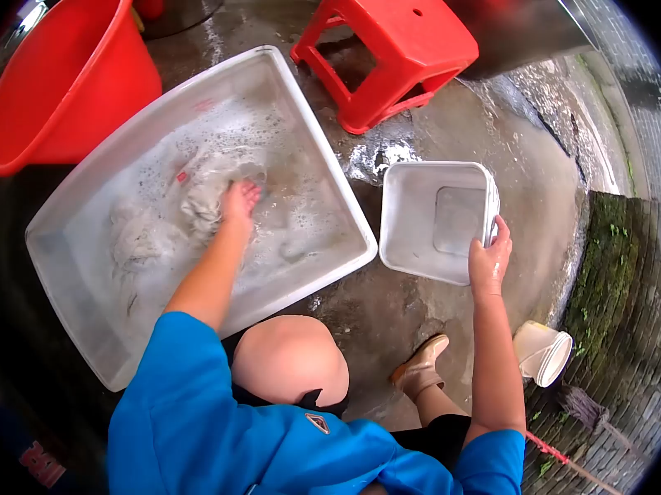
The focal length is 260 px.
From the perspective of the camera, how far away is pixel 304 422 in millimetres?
208

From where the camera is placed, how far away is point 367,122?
538 mm

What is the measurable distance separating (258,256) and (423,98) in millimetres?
550

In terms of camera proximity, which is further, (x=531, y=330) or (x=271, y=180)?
(x=531, y=330)

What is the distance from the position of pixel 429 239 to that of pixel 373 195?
19.2 centimetres

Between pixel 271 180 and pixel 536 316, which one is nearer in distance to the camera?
pixel 271 180

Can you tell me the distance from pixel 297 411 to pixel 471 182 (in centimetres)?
63.8

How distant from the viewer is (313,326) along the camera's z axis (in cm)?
32.3

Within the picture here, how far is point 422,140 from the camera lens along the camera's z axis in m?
0.636

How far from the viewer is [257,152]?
0.471 metres

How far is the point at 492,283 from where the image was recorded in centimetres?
33.3

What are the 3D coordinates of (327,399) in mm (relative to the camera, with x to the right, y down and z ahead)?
(-3, 194, 282)

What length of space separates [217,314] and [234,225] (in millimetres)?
166

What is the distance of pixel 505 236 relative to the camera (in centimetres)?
35.0

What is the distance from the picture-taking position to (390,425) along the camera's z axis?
0.847m

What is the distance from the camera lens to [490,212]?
0.366 meters

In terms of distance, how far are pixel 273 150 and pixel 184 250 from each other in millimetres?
284

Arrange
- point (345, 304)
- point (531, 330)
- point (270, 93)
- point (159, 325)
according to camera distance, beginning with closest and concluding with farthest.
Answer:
point (159, 325) < point (270, 93) < point (345, 304) < point (531, 330)

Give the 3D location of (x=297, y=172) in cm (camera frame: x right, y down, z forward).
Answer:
(-6.7, -15.3, 50.4)

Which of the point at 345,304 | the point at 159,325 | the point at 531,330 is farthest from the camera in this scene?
the point at 531,330

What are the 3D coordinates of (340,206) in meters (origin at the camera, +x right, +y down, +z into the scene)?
(0.018, -0.074, 0.454)

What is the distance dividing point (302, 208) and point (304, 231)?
0.162ft

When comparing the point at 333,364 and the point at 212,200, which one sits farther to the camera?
the point at 212,200
